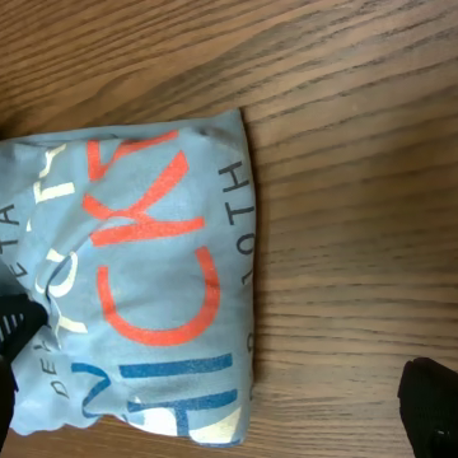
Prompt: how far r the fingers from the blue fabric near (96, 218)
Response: Approximately 0.130 m

